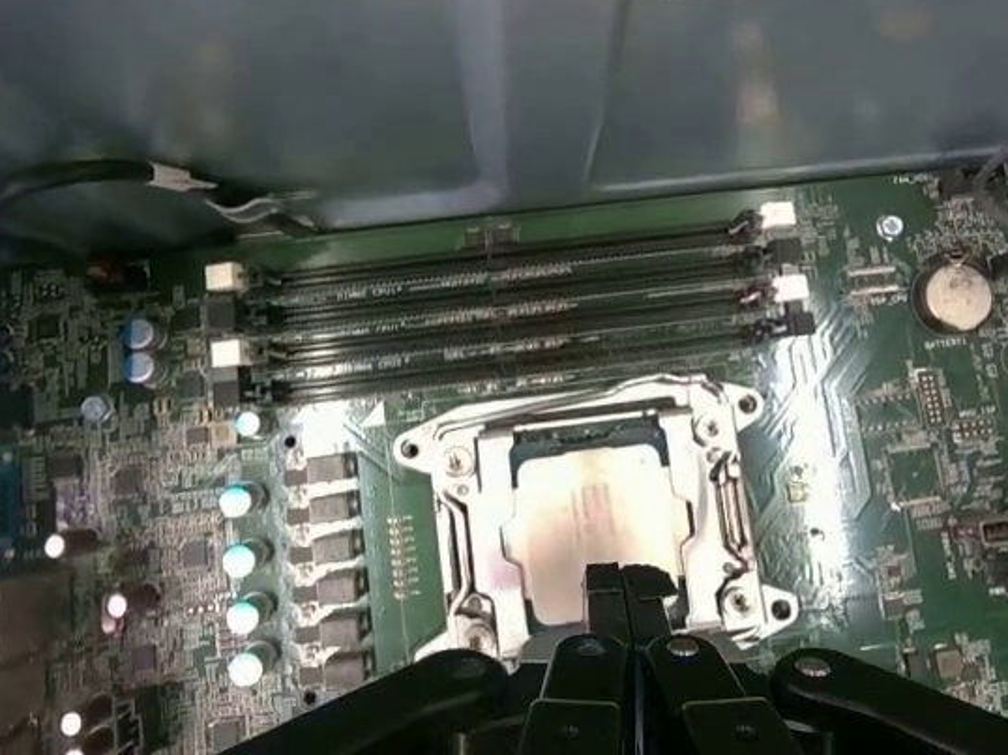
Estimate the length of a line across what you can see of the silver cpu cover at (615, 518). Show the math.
Physical size ~ 8.3 cm
Endpoints: (436, 536), (746, 505)
Size in the image = sqrt((746 - 436)**2 + (536 - 505)**2) = 312 px
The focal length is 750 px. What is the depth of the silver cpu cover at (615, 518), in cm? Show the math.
Distance = focal length * physical size / size in the image = 750 * 8.3 / 312 = 20.0 cm
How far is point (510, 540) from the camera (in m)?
0.194
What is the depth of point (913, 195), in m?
0.224
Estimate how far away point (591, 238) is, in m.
0.213
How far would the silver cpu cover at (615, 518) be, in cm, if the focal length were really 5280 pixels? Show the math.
Distance = focal length * physical size / size in the image = 5280 * 8.3 / 312 = 140.5 cm
